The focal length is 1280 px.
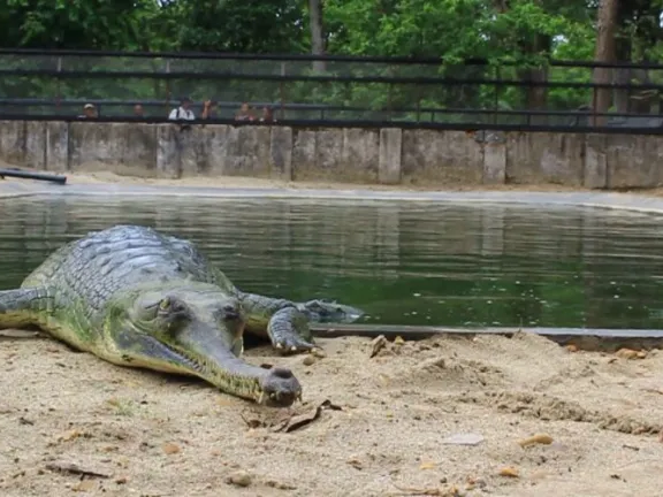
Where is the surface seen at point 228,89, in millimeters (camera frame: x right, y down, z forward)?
(-2581, -3995, 32014)

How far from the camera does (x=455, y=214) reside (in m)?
19.7

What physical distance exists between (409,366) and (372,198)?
20157 millimetres

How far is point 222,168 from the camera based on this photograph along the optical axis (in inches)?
1215

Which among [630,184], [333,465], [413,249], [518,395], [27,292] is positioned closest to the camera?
[333,465]

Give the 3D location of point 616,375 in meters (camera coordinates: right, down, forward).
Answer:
(1.21, 0.54, 5.45)

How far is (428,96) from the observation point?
3250 centimetres

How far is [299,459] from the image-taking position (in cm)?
374

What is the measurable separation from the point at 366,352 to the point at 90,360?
122 cm

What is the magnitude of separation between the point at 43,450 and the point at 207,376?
1.11m

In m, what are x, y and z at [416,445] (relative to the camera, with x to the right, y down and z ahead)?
(0.26, 0.61, 3.93)

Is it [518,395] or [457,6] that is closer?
[518,395]

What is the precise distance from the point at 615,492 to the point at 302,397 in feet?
4.45

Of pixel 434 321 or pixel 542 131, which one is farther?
pixel 542 131

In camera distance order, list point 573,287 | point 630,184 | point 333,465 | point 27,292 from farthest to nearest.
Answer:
point 630,184
point 573,287
point 27,292
point 333,465

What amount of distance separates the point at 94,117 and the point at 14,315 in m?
25.6

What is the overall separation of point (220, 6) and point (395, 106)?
10.4m

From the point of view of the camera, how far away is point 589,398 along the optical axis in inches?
191

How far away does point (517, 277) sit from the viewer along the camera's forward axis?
9.67 m

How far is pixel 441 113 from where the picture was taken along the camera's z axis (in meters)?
31.9

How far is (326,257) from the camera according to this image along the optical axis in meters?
11.1

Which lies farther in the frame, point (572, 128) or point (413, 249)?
point (572, 128)

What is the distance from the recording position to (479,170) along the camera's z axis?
1231 inches
